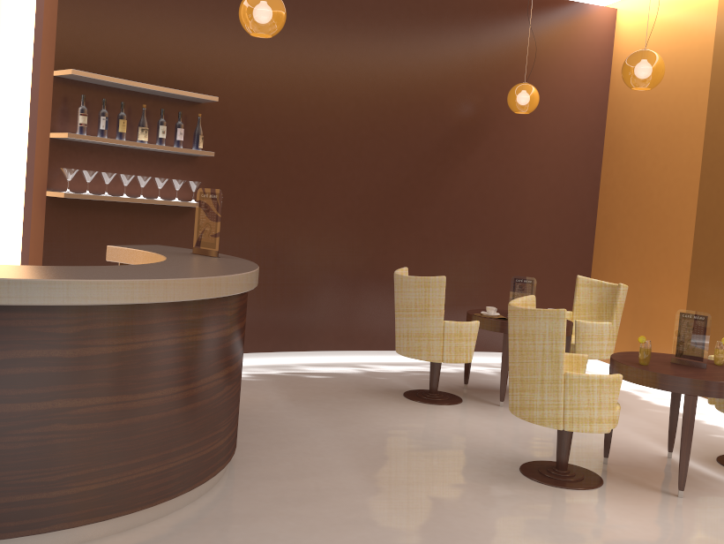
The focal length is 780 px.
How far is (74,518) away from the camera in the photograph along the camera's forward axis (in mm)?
3157

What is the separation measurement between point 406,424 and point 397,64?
12.0 feet

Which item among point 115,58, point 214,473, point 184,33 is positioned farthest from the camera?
point 184,33

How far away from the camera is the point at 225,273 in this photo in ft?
12.4

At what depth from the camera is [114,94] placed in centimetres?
594

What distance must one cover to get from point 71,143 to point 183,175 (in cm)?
99

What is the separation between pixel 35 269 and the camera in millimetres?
3223

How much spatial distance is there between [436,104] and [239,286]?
4453 millimetres

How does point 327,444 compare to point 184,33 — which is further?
point 184,33

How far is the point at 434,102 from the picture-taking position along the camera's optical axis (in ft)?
25.2

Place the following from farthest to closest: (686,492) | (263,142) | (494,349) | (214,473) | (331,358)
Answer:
(494,349) → (331,358) → (263,142) → (686,492) → (214,473)

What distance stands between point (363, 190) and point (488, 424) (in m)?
2.74

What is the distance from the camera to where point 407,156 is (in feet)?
25.0

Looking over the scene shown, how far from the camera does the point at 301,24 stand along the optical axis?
6.95m

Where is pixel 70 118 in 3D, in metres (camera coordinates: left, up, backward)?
(2.15, 1.13, -5.71)

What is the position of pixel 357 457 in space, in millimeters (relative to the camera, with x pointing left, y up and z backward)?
(27, -1097, -4653)

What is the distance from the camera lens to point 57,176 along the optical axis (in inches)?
224

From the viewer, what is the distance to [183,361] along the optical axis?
3509mm

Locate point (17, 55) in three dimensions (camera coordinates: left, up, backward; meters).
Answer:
(2.74, 1.72, -6.12)

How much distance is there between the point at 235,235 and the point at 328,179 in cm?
107

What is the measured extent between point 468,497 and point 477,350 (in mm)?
4050

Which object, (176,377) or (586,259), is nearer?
(176,377)

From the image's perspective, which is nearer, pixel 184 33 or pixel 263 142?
pixel 184 33
